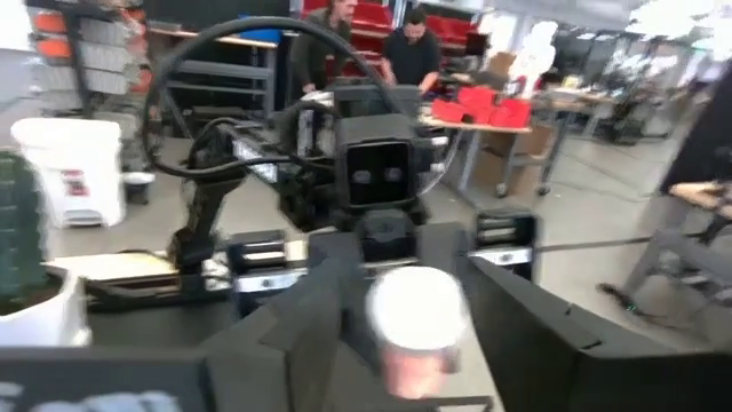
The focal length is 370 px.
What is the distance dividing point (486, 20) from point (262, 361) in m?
5.320

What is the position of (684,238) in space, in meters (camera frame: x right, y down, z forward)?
(1.863, 0.178, 2.153)

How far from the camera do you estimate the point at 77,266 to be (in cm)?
76.2

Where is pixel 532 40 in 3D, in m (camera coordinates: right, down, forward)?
(1.362, -1.385, 3.036)

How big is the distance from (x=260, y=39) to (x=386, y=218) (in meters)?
4.214

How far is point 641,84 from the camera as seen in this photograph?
15.687 ft

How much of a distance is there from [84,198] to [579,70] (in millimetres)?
5464

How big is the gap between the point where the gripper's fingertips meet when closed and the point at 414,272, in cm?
0.6

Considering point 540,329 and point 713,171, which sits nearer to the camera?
point 540,329

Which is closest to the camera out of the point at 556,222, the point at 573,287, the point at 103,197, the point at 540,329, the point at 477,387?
the point at 540,329

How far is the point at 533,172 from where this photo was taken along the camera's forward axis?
11.751 feet

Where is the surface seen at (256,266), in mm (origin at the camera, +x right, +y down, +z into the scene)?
(-65, 34, 218)

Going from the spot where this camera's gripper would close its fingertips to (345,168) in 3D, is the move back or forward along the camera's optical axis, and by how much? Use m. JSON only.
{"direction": "forward", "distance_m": 0.097}

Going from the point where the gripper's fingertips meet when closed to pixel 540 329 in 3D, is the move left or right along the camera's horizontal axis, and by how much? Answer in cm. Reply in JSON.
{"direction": "right", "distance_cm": 2.1}

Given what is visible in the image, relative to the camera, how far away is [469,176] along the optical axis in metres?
3.763

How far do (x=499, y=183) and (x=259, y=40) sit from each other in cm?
286.1

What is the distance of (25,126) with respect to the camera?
1931mm

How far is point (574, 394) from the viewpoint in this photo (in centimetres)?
5.9

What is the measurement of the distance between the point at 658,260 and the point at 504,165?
145.6cm

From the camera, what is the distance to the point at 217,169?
503 mm

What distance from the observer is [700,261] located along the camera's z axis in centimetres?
210.2

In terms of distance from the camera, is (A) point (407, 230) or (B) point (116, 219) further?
(B) point (116, 219)

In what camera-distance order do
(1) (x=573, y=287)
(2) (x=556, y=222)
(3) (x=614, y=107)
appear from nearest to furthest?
(1) (x=573, y=287) < (2) (x=556, y=222) < (3) (x=614, y=107)

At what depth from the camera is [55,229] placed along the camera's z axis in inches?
84.70

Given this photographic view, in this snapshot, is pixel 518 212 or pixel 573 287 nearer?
pixel 518 212

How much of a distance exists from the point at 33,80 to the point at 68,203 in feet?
2.350

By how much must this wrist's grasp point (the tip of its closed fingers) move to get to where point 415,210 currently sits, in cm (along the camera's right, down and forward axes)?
(1.9, -1.8, 11.7)
